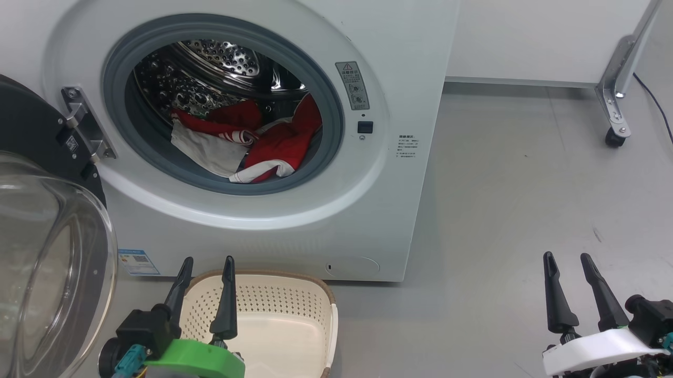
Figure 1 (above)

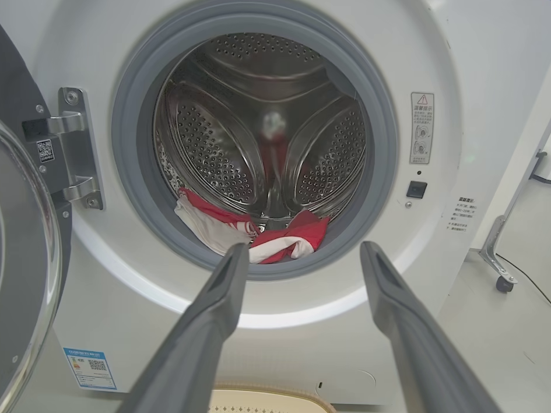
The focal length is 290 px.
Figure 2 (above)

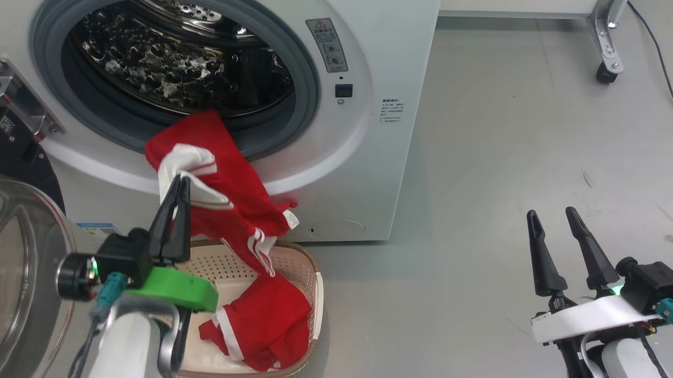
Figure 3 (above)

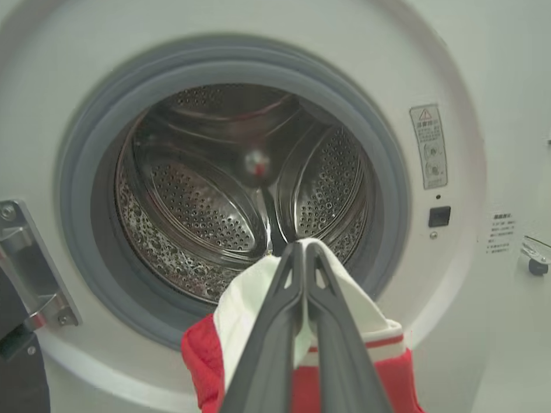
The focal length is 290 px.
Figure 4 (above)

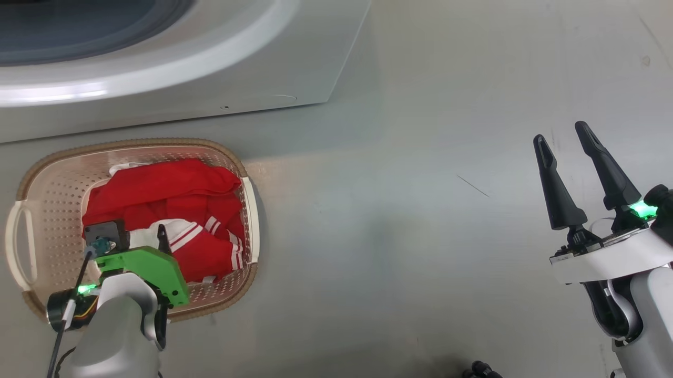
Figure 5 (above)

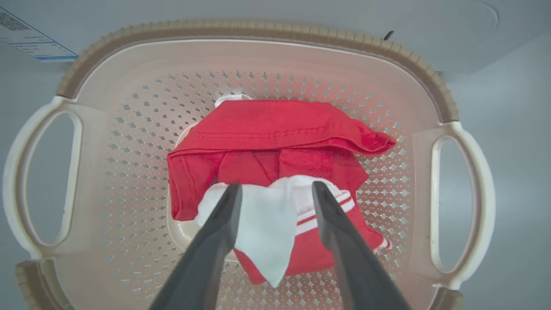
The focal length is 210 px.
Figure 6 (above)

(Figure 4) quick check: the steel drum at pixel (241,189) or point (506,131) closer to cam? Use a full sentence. From the camera's viewpoint, the closer of the steel drum at pixel (241,189) and point (506,131) is point (506,131).
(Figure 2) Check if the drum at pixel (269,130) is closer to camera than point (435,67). No.
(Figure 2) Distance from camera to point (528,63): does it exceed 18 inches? No.
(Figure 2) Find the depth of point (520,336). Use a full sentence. The photo places point (520,336) at a depth of 29 inches.
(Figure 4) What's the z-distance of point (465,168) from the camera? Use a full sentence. Along the camera's viewing axis, point (465,168) is 9 inches out.
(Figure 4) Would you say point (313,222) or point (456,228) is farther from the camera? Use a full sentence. In terms of distance to the camera, between point (313,222) and point (456,228) the larger belongs to point (313,222).
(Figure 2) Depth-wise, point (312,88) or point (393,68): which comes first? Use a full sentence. Between point (393,68) and point (312,88), the nearer to the camera turns out to be point (393,68).
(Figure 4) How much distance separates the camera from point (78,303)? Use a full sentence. The depth of point (78,303) is 12 inches.
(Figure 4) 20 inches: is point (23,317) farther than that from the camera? No.
